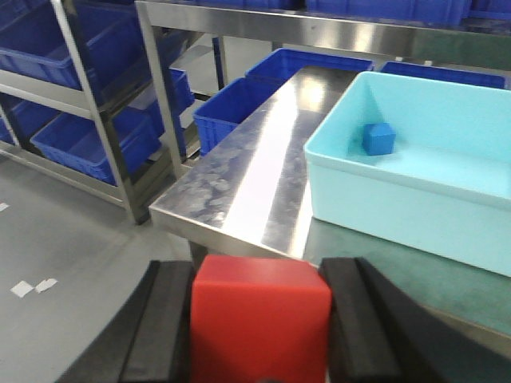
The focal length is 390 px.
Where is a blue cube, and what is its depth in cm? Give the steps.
Position in the image: (378, 140)
Edges: (379, 123), (379, 155)
Size in pixels = 155 - 123 = 32 px
True size ≈ 4.6 cm
Distance = focal length · true size / size in pixels = 390 · 4.6 / 32 = 56.1 cm
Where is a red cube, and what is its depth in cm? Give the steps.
Position in the image: (261, 310)
Edges: (191, 319), (328, 319)
Size in pixels = 328 - 191 = 137 px
True size ≈ 3.4 cm
Distance = focal length · true size / size in pixels = 390 · 3.4 / 137 = 9.7 cm
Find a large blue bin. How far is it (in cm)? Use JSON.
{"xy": [235, 103], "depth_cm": 140.4}
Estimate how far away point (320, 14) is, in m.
0.835
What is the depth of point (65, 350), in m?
1.188
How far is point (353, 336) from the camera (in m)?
0.082
